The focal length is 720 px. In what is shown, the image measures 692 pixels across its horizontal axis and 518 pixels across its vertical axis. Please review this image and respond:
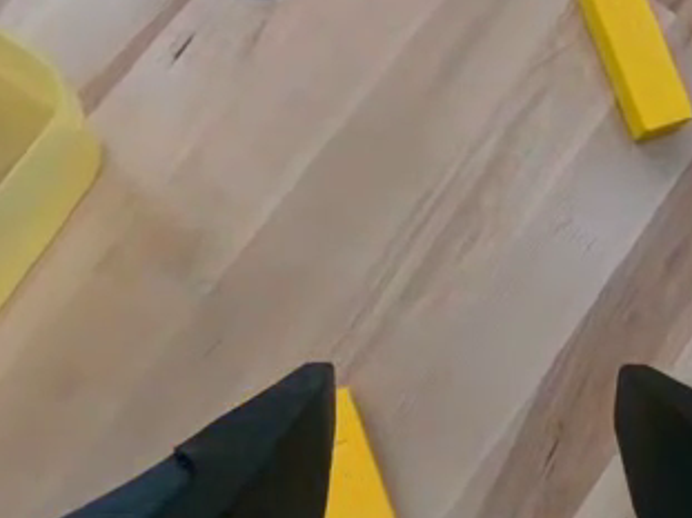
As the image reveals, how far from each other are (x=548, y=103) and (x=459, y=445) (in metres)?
0.157

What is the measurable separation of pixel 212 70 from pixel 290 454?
270 mm

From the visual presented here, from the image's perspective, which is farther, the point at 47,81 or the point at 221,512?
the point at 47,81

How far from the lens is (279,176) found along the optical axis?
316 mm

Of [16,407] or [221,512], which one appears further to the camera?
[16,407]

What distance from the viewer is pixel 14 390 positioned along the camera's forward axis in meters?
0.304

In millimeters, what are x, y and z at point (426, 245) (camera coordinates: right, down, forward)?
(35, -6, 310)

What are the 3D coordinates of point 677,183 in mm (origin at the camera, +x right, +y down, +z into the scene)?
(150, -34, 312)

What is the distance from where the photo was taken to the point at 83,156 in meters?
0.293

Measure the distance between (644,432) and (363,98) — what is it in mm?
250

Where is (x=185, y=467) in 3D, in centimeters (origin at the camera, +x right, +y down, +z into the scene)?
(-1.6, 2.1, 7.3)

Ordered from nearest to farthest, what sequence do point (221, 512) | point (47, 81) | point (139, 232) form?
point (221, 512) → point (47, 81) → point (139, 232)

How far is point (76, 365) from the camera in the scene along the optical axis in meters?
0.305

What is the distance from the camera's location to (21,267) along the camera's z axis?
0.991 feet

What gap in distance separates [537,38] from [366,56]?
79mm

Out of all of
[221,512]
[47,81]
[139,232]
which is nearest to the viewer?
[221,512]

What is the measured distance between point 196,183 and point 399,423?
13.3 cm

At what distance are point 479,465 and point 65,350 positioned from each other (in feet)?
0.579

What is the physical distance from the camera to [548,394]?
0.298 meters

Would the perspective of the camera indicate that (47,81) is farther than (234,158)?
No

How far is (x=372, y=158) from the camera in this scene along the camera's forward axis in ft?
1.039

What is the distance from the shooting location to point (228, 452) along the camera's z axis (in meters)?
0.076

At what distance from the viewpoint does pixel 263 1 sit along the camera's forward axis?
1.083 feet
